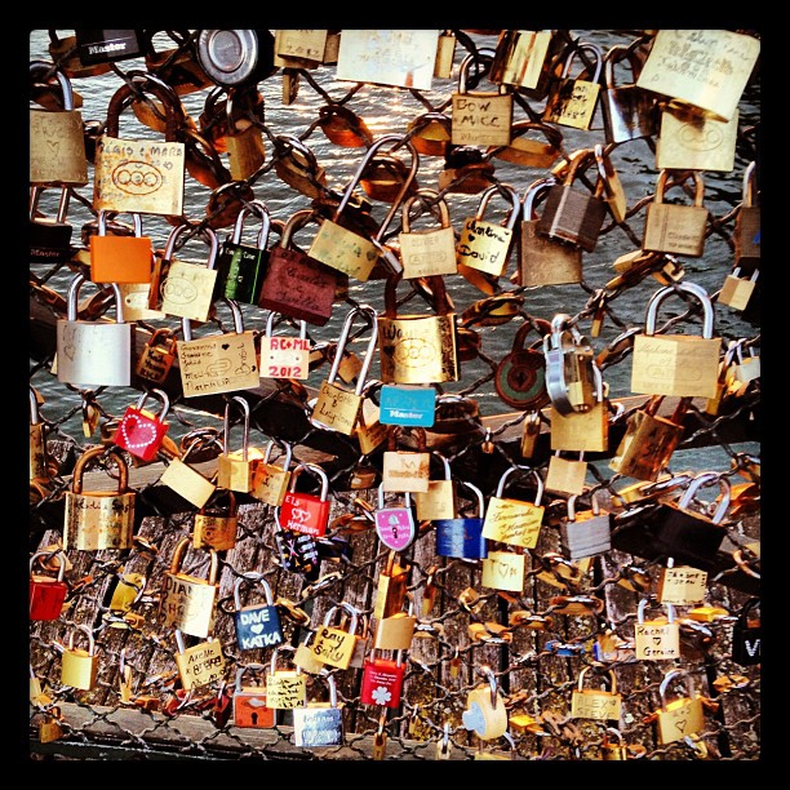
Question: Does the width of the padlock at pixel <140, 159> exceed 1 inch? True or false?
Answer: true

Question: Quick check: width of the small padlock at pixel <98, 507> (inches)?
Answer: Somewhere near 1.7 inches.

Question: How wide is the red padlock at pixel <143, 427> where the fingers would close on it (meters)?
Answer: I'd say 0.030 meters.

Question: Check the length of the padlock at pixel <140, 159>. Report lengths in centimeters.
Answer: It measures roughly 8.5 centimeters.

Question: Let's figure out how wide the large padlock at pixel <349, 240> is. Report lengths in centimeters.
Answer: 5.0 centimeters, roughly.

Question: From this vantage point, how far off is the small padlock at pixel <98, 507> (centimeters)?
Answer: Close to 89.8 centimeters.

